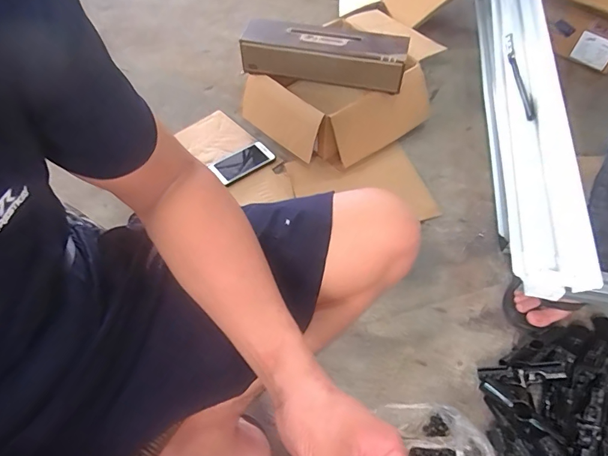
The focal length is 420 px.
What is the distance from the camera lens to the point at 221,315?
39.2cm

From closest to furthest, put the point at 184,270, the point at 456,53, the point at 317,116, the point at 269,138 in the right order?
the point at 184,270
the point at 317,116
the point at 269,138
the point at 456,53

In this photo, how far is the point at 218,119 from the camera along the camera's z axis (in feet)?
3.81

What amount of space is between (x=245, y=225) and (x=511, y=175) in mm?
638

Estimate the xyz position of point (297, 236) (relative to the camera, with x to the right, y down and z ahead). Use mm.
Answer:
(-7, 9, 469)

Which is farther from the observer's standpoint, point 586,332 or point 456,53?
point 456,53

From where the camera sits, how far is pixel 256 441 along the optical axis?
1.949 ft

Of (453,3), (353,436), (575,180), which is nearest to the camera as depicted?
(353,436)

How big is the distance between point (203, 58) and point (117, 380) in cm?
120.3

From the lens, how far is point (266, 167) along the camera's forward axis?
1041 millimetres

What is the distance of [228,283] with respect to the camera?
15.16 inches

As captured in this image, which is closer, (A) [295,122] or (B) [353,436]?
(B) [353,436]

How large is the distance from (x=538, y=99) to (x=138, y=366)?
950mm

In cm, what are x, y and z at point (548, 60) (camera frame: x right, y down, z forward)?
(59.7, -40.7, 101.5)

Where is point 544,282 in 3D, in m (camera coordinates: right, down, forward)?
(0.372, 0.084, 0.645)

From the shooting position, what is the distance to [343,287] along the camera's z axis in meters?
0.49

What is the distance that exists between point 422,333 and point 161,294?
51.2 centimetres

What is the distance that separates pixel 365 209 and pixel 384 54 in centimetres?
60.0

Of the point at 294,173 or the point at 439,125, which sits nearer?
the point at 294,173

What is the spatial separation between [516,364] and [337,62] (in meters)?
0.74

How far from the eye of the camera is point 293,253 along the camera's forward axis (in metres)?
0.46

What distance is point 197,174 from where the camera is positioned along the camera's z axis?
41.6cm

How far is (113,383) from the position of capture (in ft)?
1.41
